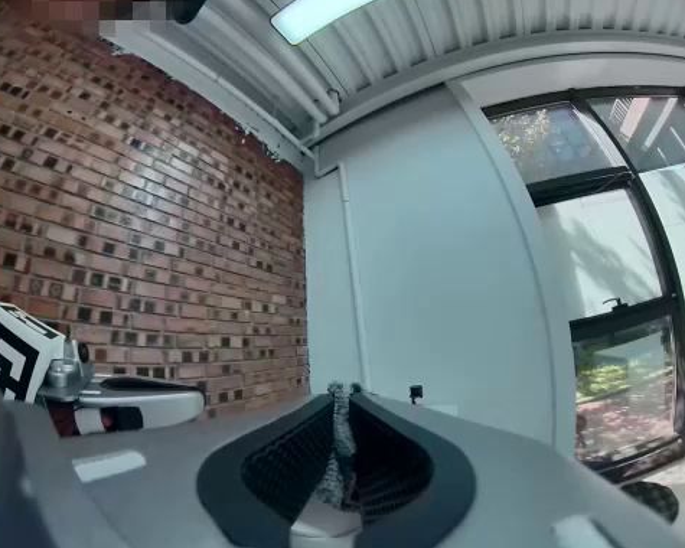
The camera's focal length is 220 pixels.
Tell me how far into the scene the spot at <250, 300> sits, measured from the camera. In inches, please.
Its depth is about 39.9 in.

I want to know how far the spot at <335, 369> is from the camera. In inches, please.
45.2 in from the camera.

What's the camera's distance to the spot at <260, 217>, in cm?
Looks like 118.9 cm.

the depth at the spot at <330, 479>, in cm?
Depth: 8.1 cm.

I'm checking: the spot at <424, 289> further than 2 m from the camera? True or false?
false

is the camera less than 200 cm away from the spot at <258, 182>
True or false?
true

